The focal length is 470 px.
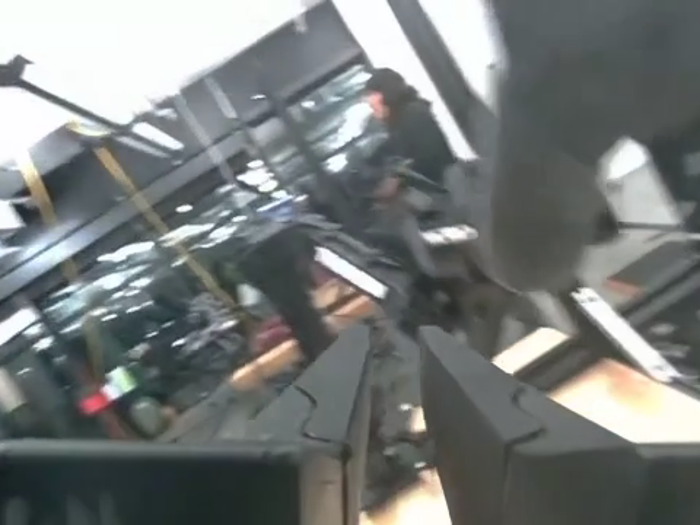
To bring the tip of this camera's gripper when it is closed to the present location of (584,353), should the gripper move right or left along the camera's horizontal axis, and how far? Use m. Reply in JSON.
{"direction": "right", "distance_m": 0.329}

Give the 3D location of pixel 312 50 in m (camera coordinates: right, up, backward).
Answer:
(-0.343, 1.969, -4.391)

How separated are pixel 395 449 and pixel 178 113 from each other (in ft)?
14.231

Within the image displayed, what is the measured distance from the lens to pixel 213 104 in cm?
436.6

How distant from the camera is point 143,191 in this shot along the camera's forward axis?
4391 millimetres

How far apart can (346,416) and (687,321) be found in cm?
77.4

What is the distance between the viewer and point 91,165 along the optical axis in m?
4.371

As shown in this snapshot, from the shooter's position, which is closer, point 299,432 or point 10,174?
point 299,432

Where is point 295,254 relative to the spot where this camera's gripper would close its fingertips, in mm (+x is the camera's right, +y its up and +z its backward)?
(-77, 30, -464)

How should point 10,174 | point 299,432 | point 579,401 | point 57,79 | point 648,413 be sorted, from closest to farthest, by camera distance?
point 299,432, point 648,413, point 579,401, point 57,79, point 10,174

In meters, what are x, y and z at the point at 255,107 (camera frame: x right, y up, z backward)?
(-0.867, 1.435, -4.378)

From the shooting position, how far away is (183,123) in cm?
435.7

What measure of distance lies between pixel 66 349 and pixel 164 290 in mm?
1035

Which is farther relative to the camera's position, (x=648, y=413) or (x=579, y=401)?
(x=579, y=401)

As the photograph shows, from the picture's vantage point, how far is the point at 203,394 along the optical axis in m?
4.536

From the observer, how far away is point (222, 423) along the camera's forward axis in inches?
171.59

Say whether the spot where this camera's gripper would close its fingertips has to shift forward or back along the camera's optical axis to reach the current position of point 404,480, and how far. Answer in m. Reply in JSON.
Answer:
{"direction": "forward", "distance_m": 0.551}

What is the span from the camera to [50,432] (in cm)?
432.8

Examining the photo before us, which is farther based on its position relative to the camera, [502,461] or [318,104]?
[318,104]

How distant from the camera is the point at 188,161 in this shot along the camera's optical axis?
14.441 ft

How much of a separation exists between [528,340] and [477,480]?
815 mm

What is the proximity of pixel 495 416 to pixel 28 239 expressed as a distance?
16.964 ft

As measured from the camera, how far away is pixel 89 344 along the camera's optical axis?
4.393 m

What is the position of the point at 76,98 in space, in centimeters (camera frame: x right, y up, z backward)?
(-145.9, 87.6, -251.8)

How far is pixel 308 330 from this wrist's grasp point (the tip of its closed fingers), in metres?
0.523

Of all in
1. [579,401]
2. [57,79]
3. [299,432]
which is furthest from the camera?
[57,79]

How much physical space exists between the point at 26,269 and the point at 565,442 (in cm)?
517.9
